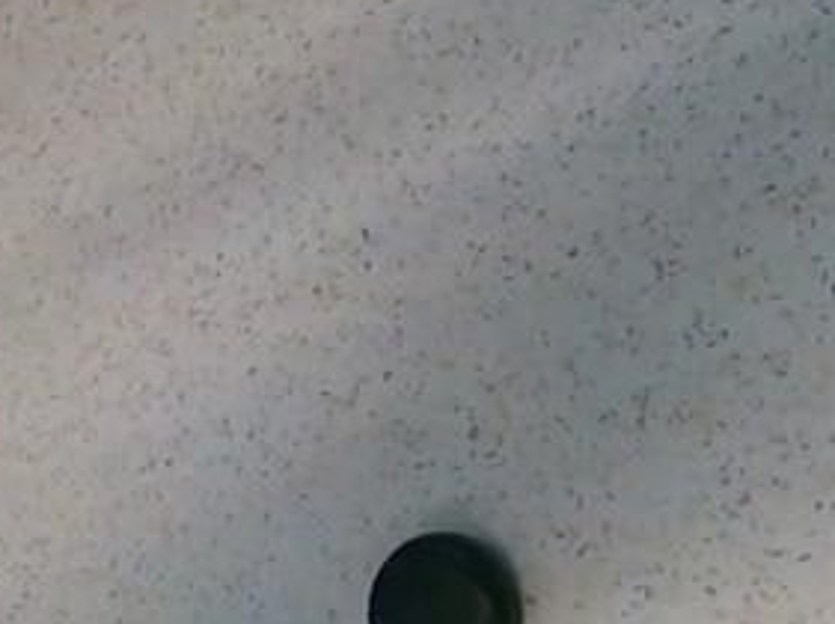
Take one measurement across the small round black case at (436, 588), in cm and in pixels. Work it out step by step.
True span ≈ 4.5 cm
Endpoints: (382, 566), (522, 623)
Span in pixels = √((522 - 382)² + (623 - 566)²) = 151 px
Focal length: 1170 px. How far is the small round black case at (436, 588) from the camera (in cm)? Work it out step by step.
Distance = focal length · true span / span in pixels = 1170 · 4.5 / 151 = 34.9 cm
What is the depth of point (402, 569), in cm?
35.1
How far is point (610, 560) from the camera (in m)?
0.329
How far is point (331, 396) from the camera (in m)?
0.403
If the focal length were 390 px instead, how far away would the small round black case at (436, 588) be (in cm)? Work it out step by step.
Distance = focal length · true span / span in pixels = 390 · 4.5 / 151 = 11.6 cm
